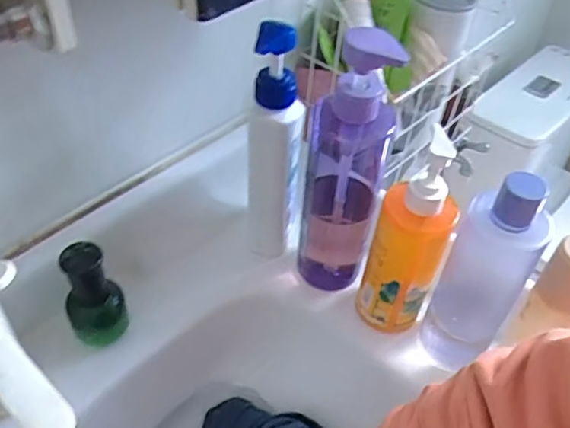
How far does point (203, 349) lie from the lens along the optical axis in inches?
22.98

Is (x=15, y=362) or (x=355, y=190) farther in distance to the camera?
(x=355, y=190)

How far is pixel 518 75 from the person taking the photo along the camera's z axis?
1.170m

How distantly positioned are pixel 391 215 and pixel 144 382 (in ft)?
1.023

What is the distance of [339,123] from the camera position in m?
0.457

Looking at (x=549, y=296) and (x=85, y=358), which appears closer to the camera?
(x=549, y=296)

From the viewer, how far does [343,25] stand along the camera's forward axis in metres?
0.600

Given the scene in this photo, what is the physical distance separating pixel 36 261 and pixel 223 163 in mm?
220

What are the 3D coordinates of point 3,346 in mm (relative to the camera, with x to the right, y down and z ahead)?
(-191, 90, 385)

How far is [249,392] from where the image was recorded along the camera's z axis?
584 mm

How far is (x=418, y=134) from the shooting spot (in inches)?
28.18

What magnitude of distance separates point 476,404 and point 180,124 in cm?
38.3

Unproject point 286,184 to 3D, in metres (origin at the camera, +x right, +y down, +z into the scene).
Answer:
(0.001, -0.028, 0.541)

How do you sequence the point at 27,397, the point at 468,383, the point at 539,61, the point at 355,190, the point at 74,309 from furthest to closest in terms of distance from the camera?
the point at 539,61 → the point at 355,190 → the point at 74,309 → the point at 27,397 → the point at 468,383

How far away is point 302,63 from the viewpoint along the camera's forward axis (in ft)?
2.206

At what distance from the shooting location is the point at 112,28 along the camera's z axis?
0.487 m

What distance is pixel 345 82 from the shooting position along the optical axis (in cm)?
44.3

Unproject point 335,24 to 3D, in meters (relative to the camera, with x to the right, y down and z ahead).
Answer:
(0.057, -0.214, 0.640)

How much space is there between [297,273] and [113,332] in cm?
18.9

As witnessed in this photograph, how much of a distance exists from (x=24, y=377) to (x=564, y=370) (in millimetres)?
327

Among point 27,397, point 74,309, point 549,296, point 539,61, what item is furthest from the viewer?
point 539,61

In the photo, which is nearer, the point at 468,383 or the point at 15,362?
the point at 468,383

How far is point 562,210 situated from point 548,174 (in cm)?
13.3
